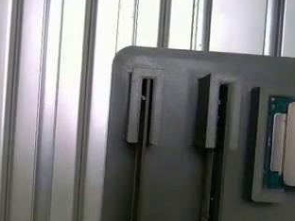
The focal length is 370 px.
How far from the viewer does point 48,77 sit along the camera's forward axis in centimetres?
20.1

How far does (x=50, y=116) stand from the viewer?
0.657 ft

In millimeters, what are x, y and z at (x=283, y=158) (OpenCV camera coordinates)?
(66, 24, 190)

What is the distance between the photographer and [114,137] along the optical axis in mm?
196

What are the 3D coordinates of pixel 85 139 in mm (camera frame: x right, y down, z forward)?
(-34, 16, 200)

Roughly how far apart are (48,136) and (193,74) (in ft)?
0.276

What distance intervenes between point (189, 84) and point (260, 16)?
2.18 inches

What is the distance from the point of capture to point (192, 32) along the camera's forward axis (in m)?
0.211

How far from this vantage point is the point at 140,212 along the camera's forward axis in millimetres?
192

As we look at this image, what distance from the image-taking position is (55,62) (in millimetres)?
202

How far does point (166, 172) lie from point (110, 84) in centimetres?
5.5

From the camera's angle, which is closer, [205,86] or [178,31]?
[205,86]

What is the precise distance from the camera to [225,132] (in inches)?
6.94

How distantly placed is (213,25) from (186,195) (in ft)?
0.302

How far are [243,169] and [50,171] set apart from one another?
103mm

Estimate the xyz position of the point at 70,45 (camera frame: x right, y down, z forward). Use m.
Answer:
(-0.042, -0.035, 0.202)

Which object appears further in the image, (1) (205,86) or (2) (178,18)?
(2) (178,18)

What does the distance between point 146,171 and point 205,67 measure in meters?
0.063

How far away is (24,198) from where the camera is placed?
195mm

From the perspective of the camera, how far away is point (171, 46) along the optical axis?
207 millimetres
